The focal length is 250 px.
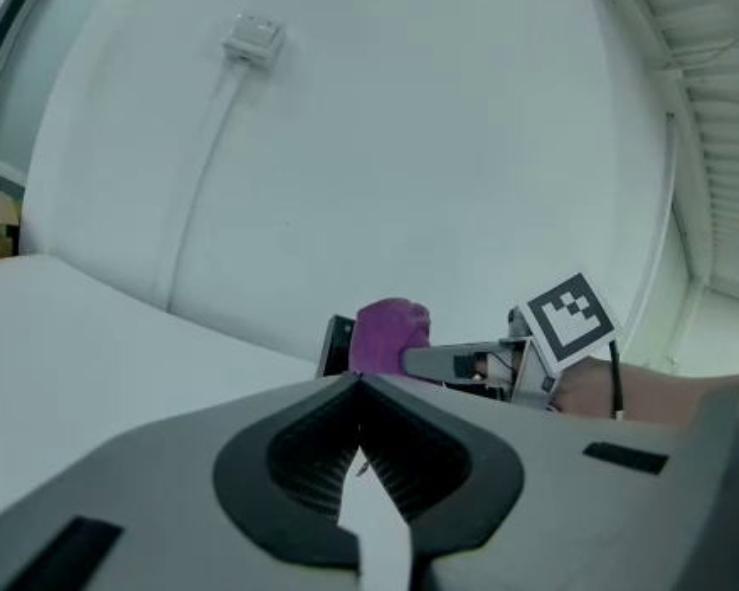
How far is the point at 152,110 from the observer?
27.7 centimetres

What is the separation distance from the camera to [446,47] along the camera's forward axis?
1.258 feet

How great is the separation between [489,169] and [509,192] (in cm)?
8.5

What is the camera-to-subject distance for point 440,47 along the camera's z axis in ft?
1.246

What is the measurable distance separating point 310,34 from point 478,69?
1.244ft

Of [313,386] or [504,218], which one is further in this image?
[504,218]

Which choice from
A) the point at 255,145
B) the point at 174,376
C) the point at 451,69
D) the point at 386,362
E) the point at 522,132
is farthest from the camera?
the point at 522,132

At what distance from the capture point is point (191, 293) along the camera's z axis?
0.413m

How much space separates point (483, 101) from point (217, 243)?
0.636 m

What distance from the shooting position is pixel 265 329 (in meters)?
0.475

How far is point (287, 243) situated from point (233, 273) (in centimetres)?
11.5

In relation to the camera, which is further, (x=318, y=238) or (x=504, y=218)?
(x=504, y=218)

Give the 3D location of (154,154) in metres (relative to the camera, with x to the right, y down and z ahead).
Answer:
(-0.370, -0.231, 0.307)

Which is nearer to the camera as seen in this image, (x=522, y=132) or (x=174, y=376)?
(x=174, y=376)

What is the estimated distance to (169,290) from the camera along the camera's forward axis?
0.396 metres

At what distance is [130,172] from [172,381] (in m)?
0.360

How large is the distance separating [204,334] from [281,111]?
15.88 inches

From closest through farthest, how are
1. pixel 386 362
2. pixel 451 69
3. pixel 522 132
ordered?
pixel 386 362, pixel 451 69, pixel 522 132

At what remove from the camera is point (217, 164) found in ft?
1.163

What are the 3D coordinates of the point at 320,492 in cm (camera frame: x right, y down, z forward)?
(-1.7, 7.4, 8.4)

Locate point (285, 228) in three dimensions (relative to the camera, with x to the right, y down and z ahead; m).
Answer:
(-0.150, -0.119, 0.427)

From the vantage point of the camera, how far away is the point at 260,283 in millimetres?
446

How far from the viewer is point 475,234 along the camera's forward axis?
0.548 m
